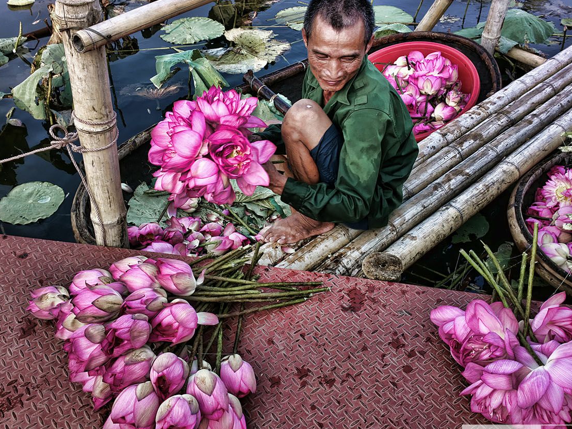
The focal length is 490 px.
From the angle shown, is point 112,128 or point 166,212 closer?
point 112,128

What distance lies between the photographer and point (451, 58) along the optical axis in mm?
3127

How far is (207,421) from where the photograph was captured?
1185 millimetres

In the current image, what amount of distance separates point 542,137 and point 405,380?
171 centimetres

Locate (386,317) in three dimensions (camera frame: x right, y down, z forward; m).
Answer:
(0.31, 0.31, 1.53)

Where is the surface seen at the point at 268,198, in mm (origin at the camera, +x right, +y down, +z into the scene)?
(-87, -80, 2511)

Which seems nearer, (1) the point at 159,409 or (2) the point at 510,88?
(1) the point at 159,409

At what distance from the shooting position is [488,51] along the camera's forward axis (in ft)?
10.6

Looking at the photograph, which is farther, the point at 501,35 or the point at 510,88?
the point at 501,35

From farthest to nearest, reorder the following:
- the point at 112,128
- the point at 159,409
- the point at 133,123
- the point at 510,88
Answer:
the point at 133,123
the point at 510,88
the point at 112,128
the point at 159,409

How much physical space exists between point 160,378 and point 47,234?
1.85m

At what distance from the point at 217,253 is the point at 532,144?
1.66 metres

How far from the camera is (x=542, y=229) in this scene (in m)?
2.19

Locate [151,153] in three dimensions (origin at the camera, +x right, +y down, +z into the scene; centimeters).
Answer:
(-39, -18, 144)

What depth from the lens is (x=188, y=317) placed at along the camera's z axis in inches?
50.7

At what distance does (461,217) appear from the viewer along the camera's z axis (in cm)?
218

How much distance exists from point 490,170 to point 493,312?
1234 mm

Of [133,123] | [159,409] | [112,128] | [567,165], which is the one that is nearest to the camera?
[159,409]

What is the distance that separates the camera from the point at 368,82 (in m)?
1.72

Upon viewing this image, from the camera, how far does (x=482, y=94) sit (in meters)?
3.08

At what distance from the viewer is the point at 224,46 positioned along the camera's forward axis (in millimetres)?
4174

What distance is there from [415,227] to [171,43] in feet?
9.57

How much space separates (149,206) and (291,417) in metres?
1.49
